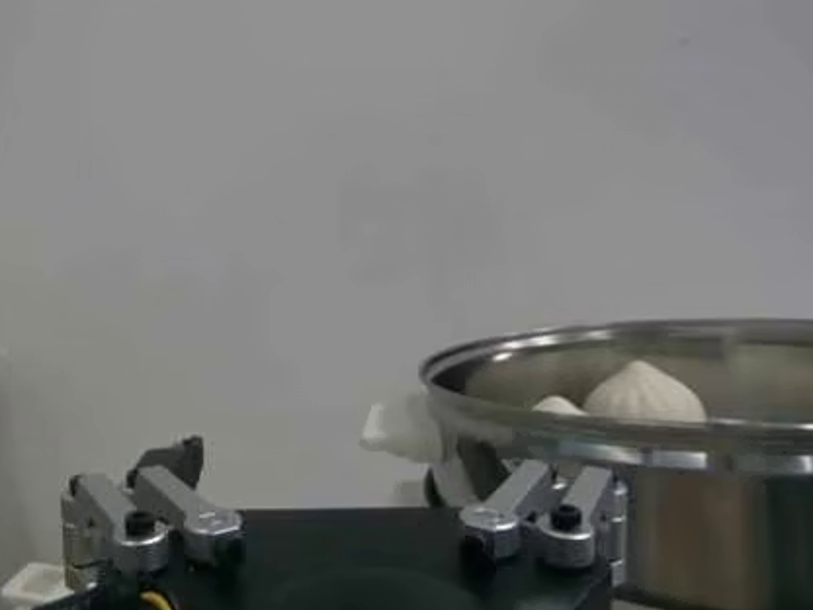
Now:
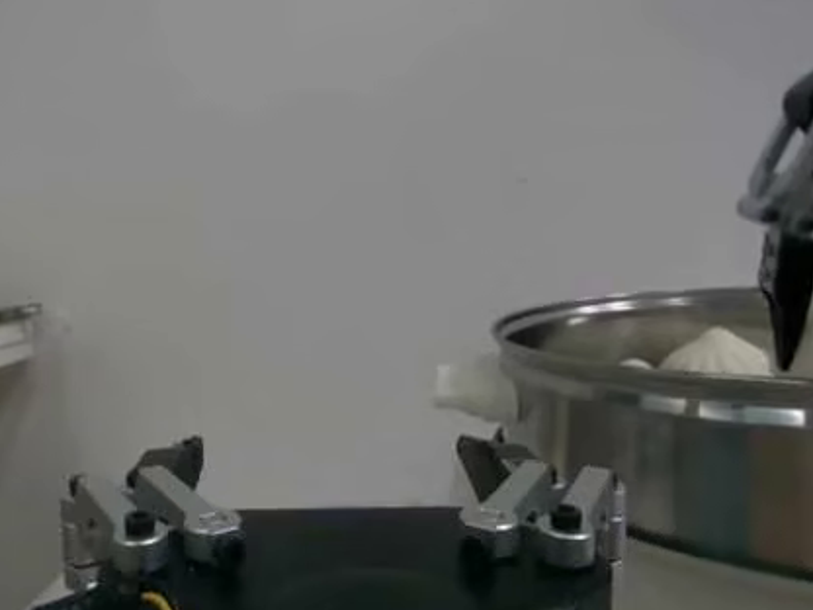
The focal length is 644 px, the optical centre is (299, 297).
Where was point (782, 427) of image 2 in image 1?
[687, 469]
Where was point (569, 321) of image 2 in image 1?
[496, 357]
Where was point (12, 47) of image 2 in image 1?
out of view
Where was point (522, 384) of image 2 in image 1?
[447, 427]
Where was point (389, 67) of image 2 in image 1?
[330, 107]
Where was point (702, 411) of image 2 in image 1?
[614, 455]
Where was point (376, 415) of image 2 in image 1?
[323, 450]
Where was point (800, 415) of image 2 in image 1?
[702, 457]
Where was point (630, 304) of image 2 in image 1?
[553, 338]
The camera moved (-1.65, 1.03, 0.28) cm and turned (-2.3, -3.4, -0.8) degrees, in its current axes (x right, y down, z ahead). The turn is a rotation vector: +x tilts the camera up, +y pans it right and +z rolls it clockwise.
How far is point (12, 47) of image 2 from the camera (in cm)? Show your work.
Match in image 1: out of view, so can't triangulate
Depth by eye: about 65.7 cm
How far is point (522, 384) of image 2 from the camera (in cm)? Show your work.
Match in image 1: (447, 427)
Lens distortion: small
With the camera's turn undone = (447, 427) rotated by (2.3, 3.4, 0.8) degrees = (485, 404)
Disparity in x = 485 - 522 = -37 px
Pixels from centre = 485 - 299 = 186 px
Depth = (focal length * move right - pixels from centre * move ahead) / disparity = (644 * (-1.65) - 186 * 0.28) / (-37) = (-1062.6 - 52.08) / (-37) = -1114.68 / (-37) = 30.1 cm
